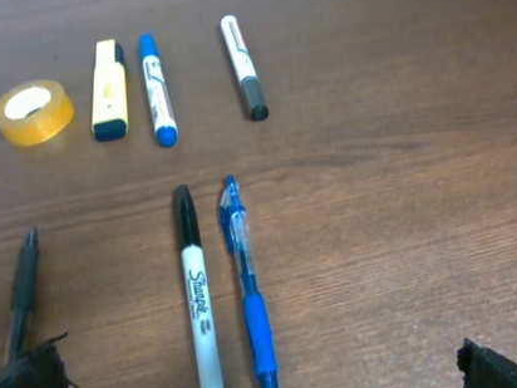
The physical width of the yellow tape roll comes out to 5.5 cm.
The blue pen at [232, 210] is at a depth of 25.1 cm.
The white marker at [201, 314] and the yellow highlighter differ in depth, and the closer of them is the white marker.
